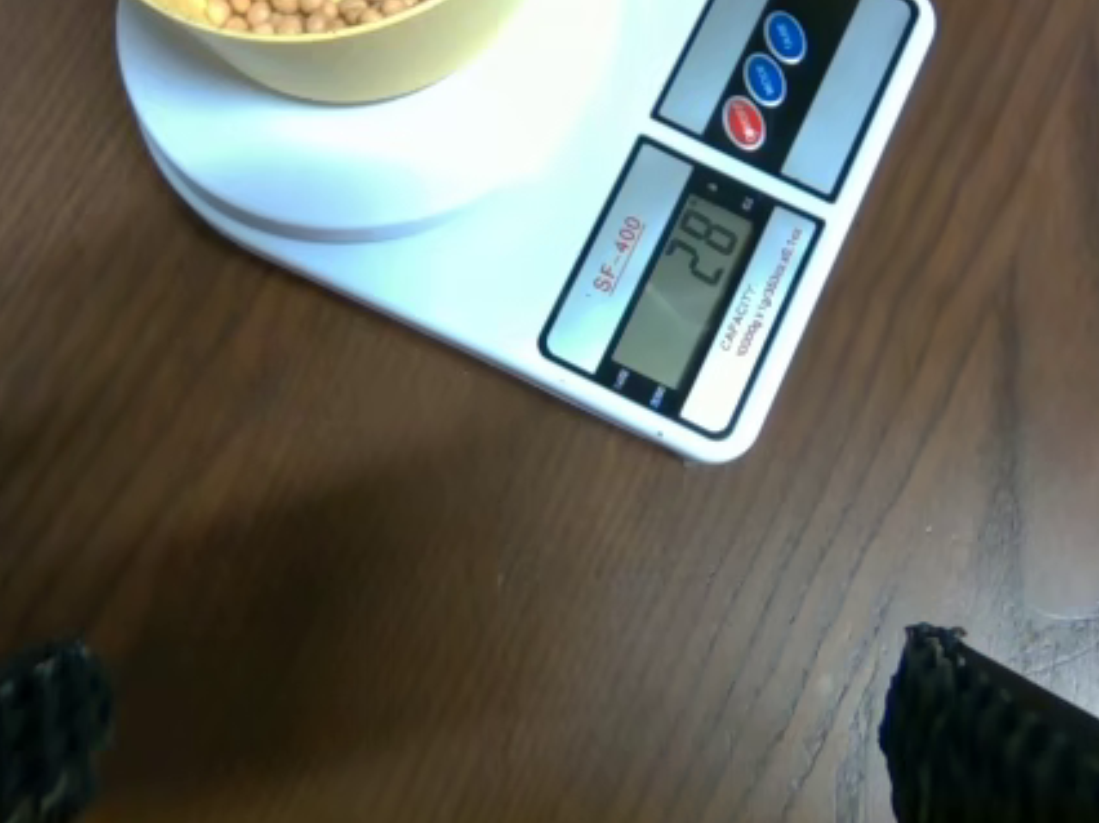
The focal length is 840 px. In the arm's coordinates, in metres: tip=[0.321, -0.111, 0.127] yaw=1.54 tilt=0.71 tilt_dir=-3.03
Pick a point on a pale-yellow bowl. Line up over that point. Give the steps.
Pale-yellow bowl: at (375, 63)
Where the gripper would land: (558, 637)
Gap right in the picture ~ -0.038 m
Gap up in the picture ~ 0.129 m
Picture right, in the arm's axes = (cos(yaw), sin(yaw)) = (cos(1.54), sin(1.54)) = (0.031, 1.000)
Picture up, in the arm's axes = (-sin(yaw), cos(yaw)) = (-1.000, 0.031)
Move = gap right * picture right + gap up * picture up = -0.038 * (0.031, 1.000) + 0.129 * (-1.000, 0.031) = (-0.130, -0.034) m
New position = tip + move = (0.321, -0.111) + (-0.130, -0.034) = (0.191, -0.145) m
Length of the move = sqrt((-0.130)**2 + (-0.034)**2) = 0.134 m
Lined up to begin with (within 0.02 m)? 0.134 >= 0.02, so no
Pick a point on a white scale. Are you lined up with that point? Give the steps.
White scale: at (581, 207)
Where the gripper would land: (558, 637)
Gap right in the picture ~ 0.009 m
Gap up in the picture ~ 0.112 m
Picture right, in the arm's axes = (cos(yaw), sin(yaw)) = (cos(1.54), sin(1.54)) = (0.031, 1.000)
Picture up, in the arm's axes = (-sin(yaw), cos(yaw)) = (-1.000, 0.031)
Move = gap right * picture right + gap up * picture up = 0.009 * (0.031, 1.000) + 0.112 * (-1.000, 0.031) = (-0.112, 0.012) m
New position = tip + move = (0.321, -0.111) + (-0.112, 0.012) = (0.209, -0.099) m
Length of the move = sqrt((-0.112)**2 + 0.012**2) = 0.113 m
Lined up (within 0.02 m)? 0.113 >= 0.02, so no
